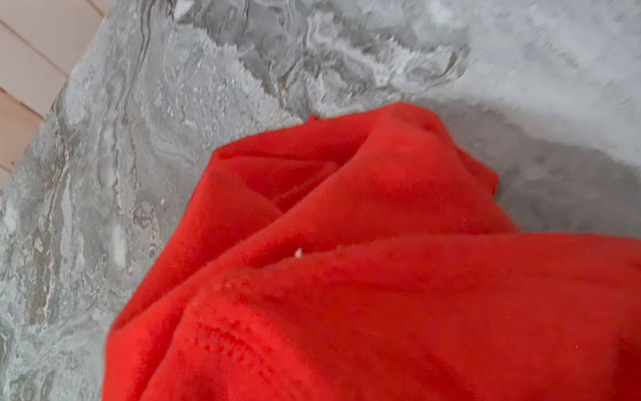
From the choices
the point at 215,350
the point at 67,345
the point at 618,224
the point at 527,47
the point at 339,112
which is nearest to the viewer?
the point at 215,350

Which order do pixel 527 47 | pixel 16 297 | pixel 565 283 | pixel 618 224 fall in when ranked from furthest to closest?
pixel 16 297 → pixel 527 47 → pixel 618 224 → pixel 565 283

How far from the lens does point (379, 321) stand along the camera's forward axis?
0.09 metres

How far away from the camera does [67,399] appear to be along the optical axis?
0.890 feet

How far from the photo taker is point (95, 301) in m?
0.29

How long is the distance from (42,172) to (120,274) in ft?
0.51

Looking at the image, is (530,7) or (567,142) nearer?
(567,142)

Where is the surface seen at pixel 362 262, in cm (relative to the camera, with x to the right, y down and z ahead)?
(0.7, 1.2, 9.8)

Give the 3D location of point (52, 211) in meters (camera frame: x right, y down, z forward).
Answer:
(-0.212, 0.007, 0.356)

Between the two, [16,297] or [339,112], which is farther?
[16,297]

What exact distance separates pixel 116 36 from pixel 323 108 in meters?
0.23

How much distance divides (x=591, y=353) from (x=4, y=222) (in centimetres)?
43.2

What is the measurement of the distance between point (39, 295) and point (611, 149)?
0.34 metres

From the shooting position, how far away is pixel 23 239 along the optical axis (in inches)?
14.17

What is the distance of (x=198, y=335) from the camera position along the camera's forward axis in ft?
0.28

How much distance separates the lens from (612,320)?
10.2cm

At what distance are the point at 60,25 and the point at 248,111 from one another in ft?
0.99

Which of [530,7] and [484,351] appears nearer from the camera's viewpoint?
[484,351]

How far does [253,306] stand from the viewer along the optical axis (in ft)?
0.28

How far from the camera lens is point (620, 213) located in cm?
19.5

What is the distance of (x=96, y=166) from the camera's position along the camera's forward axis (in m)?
0.35

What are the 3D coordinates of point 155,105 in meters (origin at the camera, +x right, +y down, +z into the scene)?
(-0.120, -0.063, 0.344)
